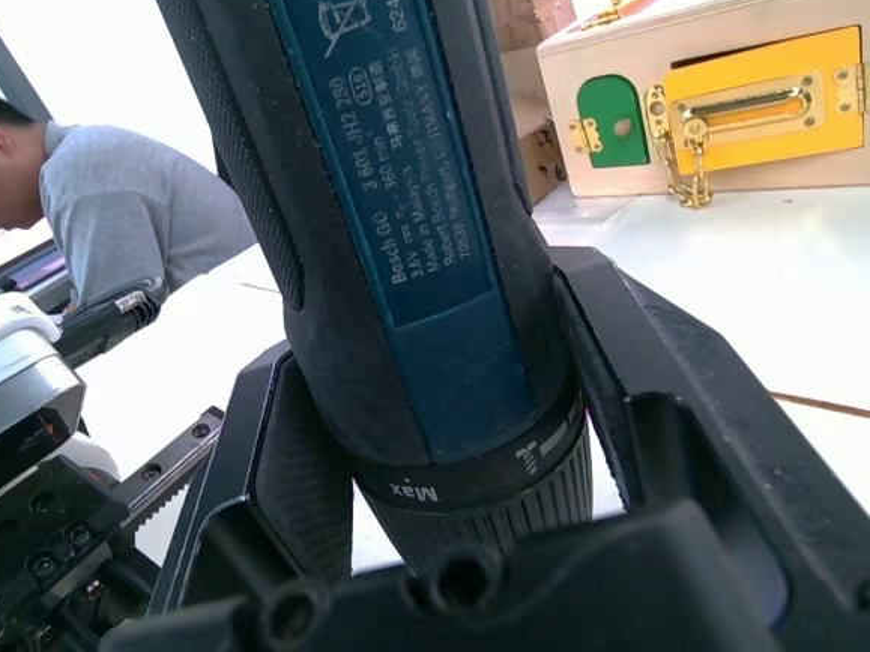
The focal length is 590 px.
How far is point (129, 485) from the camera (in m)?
0.15
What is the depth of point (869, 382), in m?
0.23
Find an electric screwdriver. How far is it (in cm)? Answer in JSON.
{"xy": [340, 59], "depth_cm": 5.7}
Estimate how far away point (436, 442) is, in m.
0.07
